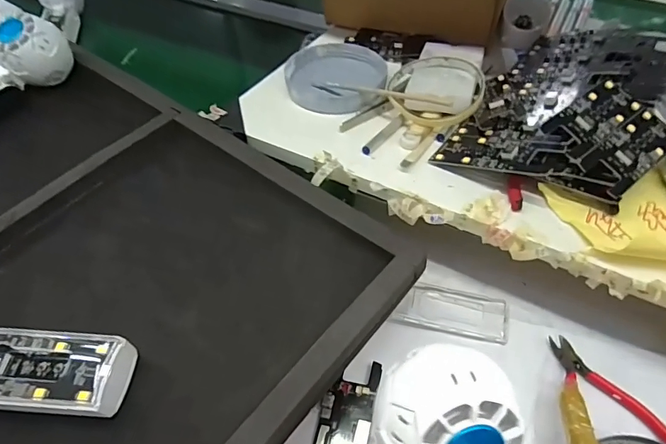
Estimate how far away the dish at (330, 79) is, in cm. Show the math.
Opposite edges: (284, 79), (387, 79)
True size ≈ 10.4 cm
Size in the image = 387 − 284 = 103 px
Focal length ≈ 430 px
Depth = focal length × true size / size in the image = 430 × 10.4 / 103 = 43.4 cm
